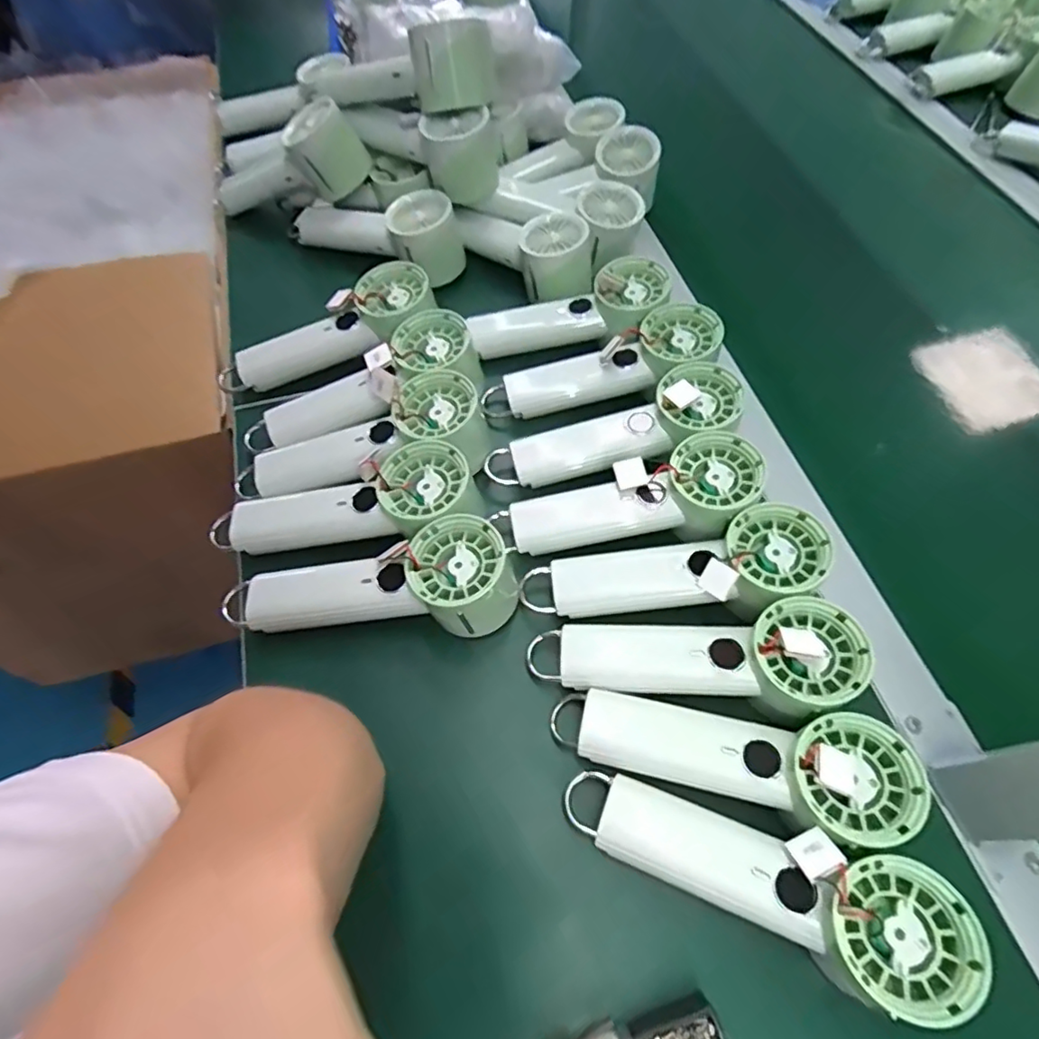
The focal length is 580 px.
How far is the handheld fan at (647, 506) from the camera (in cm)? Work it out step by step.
Endpoints: (518, 552), (763, 460)
Physical size ≈ 18.9 cm
Size in pixels = sqrt((763 - 518)^2 + (552 - 460)^2) = 262 px
Depth = focal length * physical size / size in pixels = 580 * 18.9 / 262 = 41.8 cm
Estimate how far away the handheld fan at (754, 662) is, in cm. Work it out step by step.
Endpoints: (538, 680), (869, 641)
Physical size ≈ 20.9 cm
Size in pixels = sqrt((869 - 538)^2 + (680 - 641)^2) = 333 px
Depth = focal length * physical size / size in pixels = 580 * 20.9 / 333 = 36.4 cm
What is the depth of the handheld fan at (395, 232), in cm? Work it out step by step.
Endpoints: (300, 214), (465, 267)
Physical size ≈ 17.7 cm
Size in pixels = sqrt((465 - 300)^2 + (267 - 214)^2) = 173 px
Depth = focal length * physical size / size in pixels = 580 * 17.7 / 173 = 59.3 cm
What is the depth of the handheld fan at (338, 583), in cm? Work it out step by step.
Endpoints: (223, 606), (408, 583)
Physical size ≈ 12.8 cm
Size in pixels = sqrt((408 - 223)^2 + (606 - 583)^2) = 186 px
Depth = focal length * physical size / size in pixels = 580 * 12.8 / 186 = 39.9 cm
